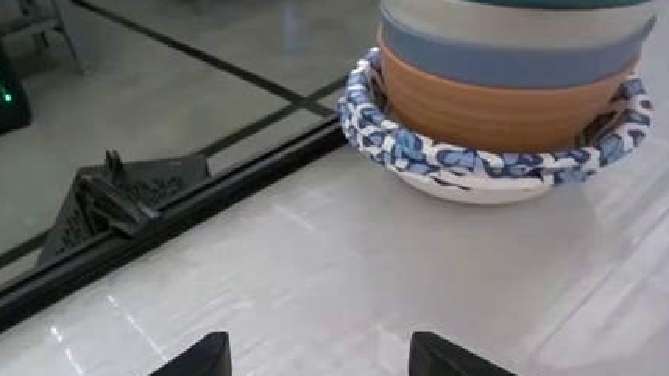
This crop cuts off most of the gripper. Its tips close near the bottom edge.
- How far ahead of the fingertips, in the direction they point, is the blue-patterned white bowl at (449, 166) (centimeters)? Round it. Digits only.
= 17
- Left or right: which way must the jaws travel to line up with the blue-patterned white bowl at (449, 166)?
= right
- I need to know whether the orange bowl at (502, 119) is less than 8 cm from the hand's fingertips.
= no
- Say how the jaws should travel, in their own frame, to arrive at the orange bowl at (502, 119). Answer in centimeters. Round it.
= right 11, then up 4, then forward 17
